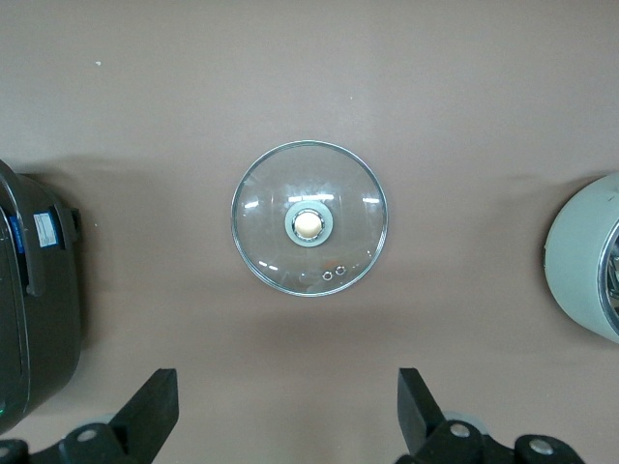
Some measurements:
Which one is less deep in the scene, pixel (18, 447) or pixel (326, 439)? Pixel (18, 447).
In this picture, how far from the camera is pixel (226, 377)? 615mm.
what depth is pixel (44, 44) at 556mm.
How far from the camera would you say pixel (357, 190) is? 568mm.
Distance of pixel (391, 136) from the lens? 557mm.
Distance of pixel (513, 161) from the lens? 555mm.
